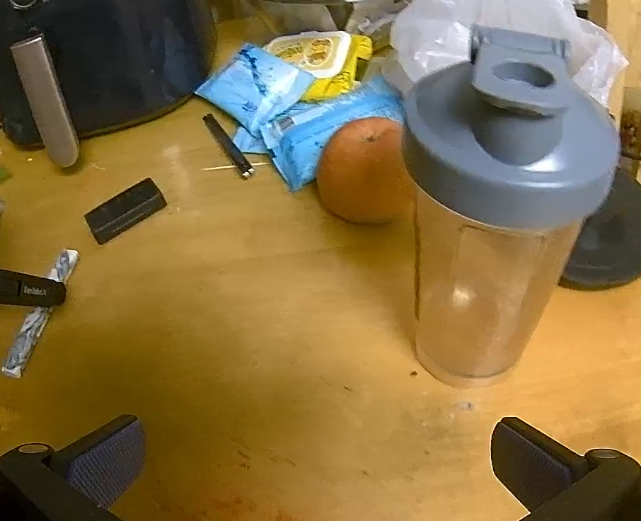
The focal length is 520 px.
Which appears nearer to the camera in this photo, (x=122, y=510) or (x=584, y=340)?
(x=122, y=510)

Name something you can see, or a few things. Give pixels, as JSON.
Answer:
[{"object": "clear shaker bottle", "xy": [489, 253]}]

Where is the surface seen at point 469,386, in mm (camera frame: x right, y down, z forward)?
(89, 74, 305)

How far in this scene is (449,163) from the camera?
7.25 inches

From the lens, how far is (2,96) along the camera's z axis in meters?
0.48

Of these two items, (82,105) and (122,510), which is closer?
(122,510)

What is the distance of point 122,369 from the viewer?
34.0 cm

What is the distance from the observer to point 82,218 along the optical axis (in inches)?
17.70

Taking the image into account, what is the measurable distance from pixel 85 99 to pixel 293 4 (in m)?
0.23

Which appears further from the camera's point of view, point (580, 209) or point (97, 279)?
point (97, 279)

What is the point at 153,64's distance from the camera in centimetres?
49.4

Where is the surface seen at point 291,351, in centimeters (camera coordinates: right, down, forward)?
(-1.8, 5.8, 33.8)

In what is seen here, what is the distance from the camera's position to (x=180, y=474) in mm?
289

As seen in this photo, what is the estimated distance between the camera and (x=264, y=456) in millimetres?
293

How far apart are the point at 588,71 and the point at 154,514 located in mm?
428

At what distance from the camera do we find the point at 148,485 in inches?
11.23

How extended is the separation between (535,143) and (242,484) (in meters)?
0.23

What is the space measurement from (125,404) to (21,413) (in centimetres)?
8.5
